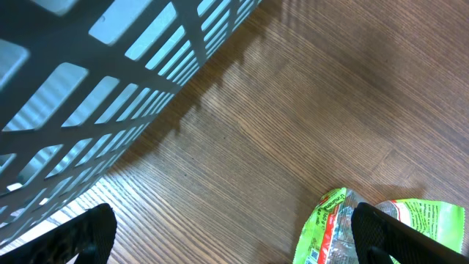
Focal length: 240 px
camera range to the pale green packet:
266 mm.
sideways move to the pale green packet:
Right 225 mm.
